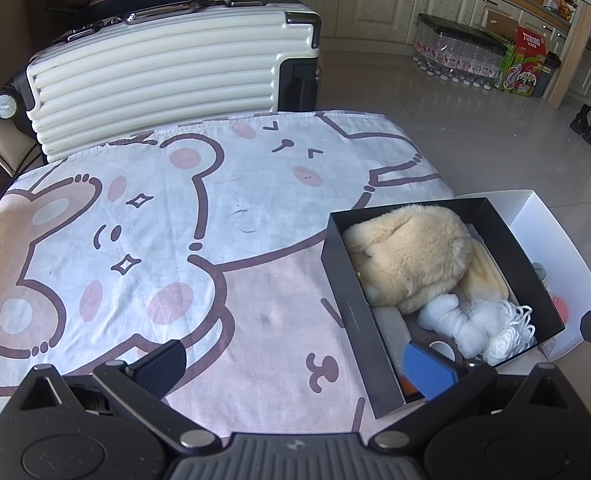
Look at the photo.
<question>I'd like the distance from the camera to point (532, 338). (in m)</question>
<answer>0.262 metres.</answer>
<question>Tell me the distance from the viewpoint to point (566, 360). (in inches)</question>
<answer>16.4 inches.</answer>
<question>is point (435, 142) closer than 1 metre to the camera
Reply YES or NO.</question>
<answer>YES.</answer>
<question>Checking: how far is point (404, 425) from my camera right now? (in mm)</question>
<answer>61 millimetres.</answer>
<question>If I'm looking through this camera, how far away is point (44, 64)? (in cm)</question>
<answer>32.8 centimetres.</answer>
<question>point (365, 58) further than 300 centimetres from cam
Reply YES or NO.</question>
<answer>NO.</answer>
